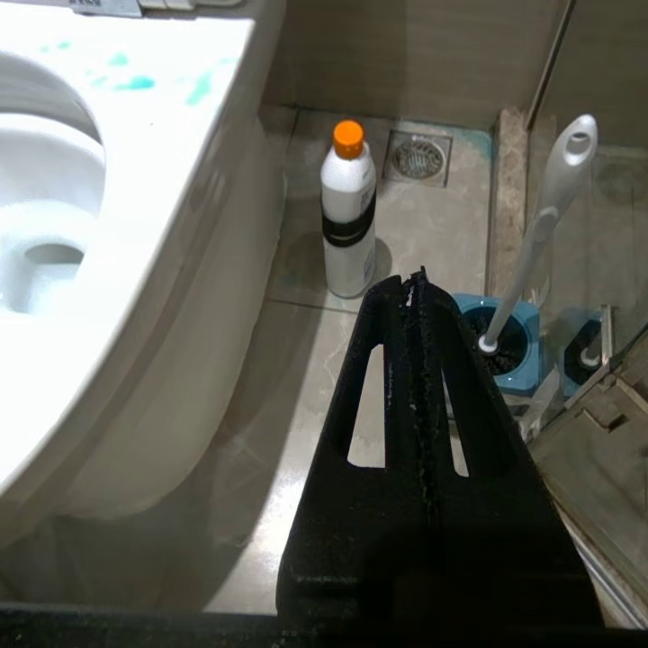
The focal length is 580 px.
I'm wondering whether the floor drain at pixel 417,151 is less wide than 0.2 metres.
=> yes
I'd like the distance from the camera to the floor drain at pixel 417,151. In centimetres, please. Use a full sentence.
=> In camera coordinates, the floor drain at pixel 417,151 has a depth of 94.6 centimetres.
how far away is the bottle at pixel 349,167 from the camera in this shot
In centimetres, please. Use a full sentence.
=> Looking through the camera, the bottle at pixel 349,167 is about 60.4 centimetres away.
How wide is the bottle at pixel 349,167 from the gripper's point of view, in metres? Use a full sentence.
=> The real-world width of the bottle at pixel 349,167 is close to 0.062 metres.
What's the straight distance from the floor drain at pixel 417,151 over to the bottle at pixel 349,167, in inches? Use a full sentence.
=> The floor drain at pixel 417,151 and the bottle at pixel 349,167 sit about 14.9 inches from each other.
